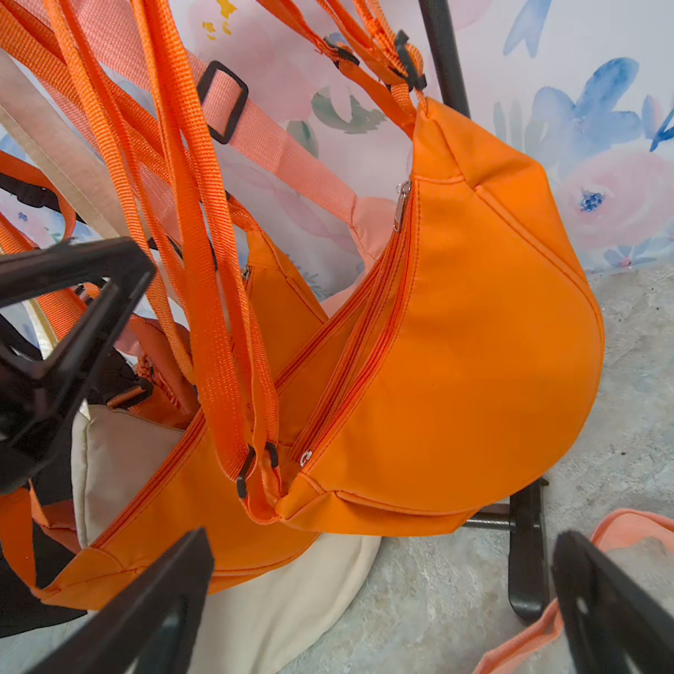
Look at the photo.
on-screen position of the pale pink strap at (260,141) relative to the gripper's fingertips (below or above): above
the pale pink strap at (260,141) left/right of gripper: left
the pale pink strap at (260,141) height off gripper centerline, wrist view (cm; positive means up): 8
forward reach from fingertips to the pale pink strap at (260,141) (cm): 24
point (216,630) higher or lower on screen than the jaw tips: lower
